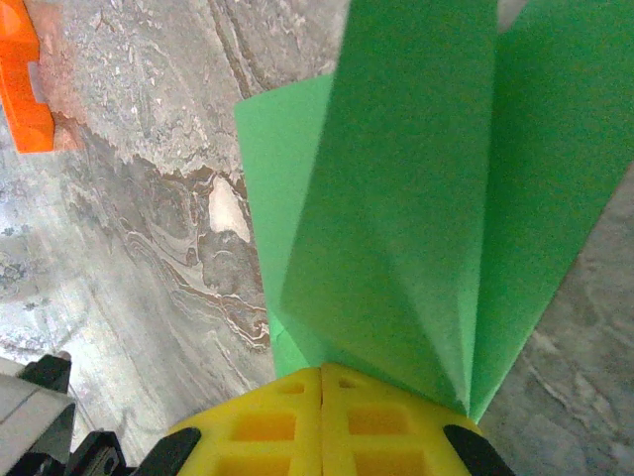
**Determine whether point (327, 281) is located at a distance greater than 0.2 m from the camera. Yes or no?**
no

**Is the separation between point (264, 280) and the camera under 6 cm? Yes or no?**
no

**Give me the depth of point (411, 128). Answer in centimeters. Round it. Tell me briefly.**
Looking through the camera, point (411, 128) is about 6 cm away.

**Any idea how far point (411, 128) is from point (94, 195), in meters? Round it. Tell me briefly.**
The distance separating point (411, 128) and point (94, 195) is roughly 0.20 m.

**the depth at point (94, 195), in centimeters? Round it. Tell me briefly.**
The distance between the lens and point (94, 195) is 21 cm.

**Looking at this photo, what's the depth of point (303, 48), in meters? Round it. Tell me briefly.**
Point (303, 48) appears at a camera distance of 0.08 m.

